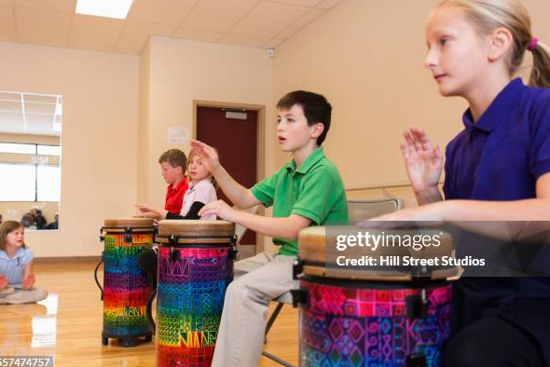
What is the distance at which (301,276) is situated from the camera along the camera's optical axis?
3.45 ft

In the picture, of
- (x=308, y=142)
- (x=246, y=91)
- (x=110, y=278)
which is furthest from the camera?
(x=246, y=91)

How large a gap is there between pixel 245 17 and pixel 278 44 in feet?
3.40

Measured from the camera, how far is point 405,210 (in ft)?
3.41

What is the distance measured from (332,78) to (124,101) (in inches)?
124

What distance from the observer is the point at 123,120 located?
23.3 feet

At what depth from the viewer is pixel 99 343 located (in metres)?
2.92

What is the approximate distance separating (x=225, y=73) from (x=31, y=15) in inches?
87.2

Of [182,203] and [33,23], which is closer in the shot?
[182,203]

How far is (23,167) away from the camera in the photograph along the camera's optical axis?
6.82 meters

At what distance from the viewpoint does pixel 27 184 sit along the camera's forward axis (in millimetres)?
6823

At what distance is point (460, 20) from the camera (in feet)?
3.78

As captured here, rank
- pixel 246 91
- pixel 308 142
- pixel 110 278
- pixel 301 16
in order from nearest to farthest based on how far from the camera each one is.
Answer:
pixel 308 142, pixel 110 278, pixel 301 16, pixel 246 91

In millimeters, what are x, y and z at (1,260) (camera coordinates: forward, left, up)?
(4275, 2166, -609)

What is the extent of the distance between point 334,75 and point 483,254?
4234 millimetres

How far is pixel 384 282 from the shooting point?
37.3 inches

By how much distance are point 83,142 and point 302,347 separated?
6.46m

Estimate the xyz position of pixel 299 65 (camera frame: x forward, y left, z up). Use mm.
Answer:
(6036, -276, 1315)

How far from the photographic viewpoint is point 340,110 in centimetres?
511

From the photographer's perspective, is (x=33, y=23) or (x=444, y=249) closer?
(x=444, y=249)

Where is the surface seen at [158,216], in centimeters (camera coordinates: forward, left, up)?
(312, 68, -19)

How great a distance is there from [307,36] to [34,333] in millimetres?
4034

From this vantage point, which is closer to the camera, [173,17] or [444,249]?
[444,249]
